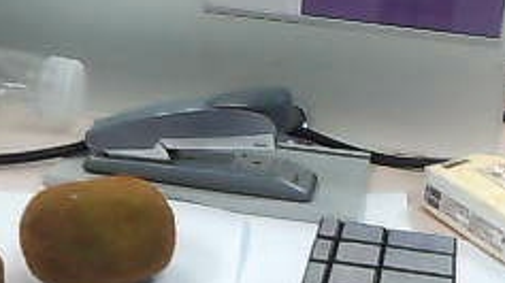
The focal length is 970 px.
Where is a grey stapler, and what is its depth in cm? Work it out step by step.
Location: (214, 143)
Opposite edges: (197, 186), (209, 98)
Apparent size = √((209 - 197)² + (186 - 98)²) = 89 px
True size ≈ 5.1 cm
Distance from the camera = focal length · true size / apparent size = 970 · 5.1 / 89 = 55.6 cm
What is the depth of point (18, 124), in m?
0.63
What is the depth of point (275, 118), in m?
0.54
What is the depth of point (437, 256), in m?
0.39
